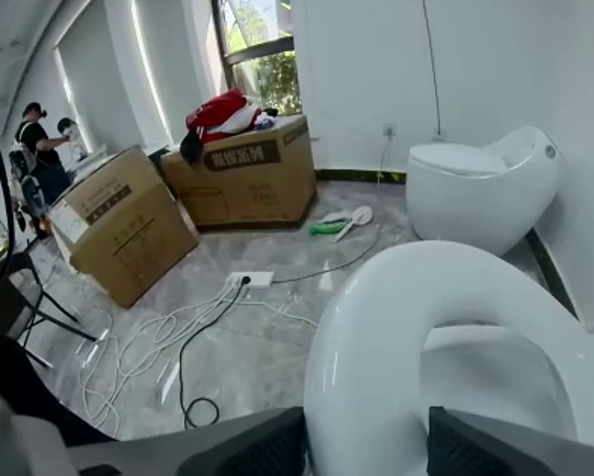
- What's the z-distance of the spot at pixel x=361, y=160 from the camera?
- About 173.4 centimetres
- Camera distance of the spot at pixel x=436, y=228?
- About 95.5 centimetres
- What is the true 3D distance from the spot at pixel x=171, y=257 to the spot at pixel x=553, y=198?
- About 213.7 centimetres
- How far is the spot at pixel x=171, y=257 from where the picture was taken?
- About 138.4 centimetres
- Tell me how far into the scene the spot at pixel x=553, y=198 sits, measured from the camera.
- About 70.4 centimetres
